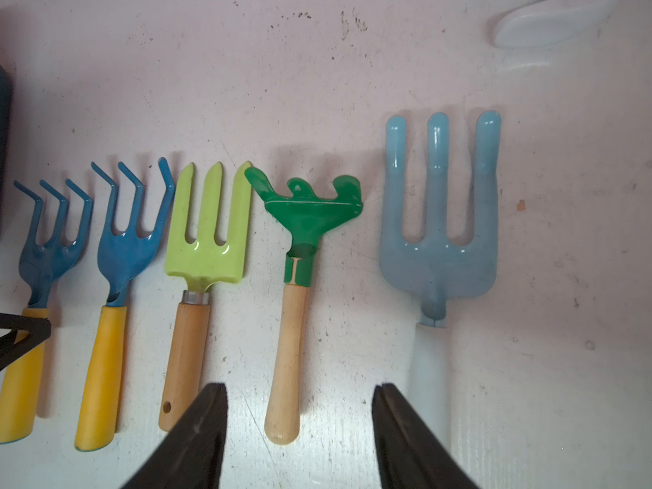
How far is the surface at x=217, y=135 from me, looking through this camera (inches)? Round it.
9 in
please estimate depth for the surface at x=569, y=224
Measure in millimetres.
167 mm
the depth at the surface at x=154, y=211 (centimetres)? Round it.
23 cm
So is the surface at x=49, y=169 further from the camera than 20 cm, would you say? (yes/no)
Yes
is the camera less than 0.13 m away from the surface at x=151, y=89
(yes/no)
No
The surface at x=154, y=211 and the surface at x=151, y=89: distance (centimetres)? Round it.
11 cm
